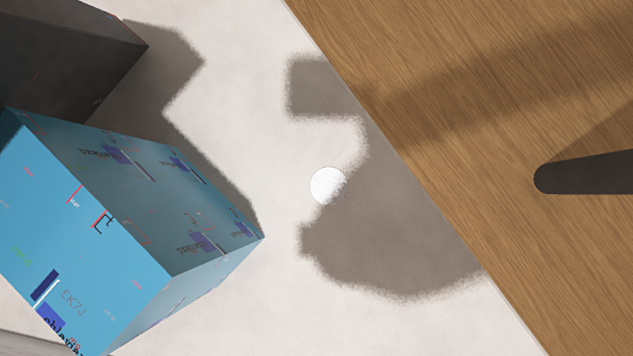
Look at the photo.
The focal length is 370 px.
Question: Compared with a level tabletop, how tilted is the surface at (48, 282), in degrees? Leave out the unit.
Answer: 0

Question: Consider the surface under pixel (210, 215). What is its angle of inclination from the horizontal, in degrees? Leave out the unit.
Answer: 90

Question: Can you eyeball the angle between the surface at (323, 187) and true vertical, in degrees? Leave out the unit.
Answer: 90

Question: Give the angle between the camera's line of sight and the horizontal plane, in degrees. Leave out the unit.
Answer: 82

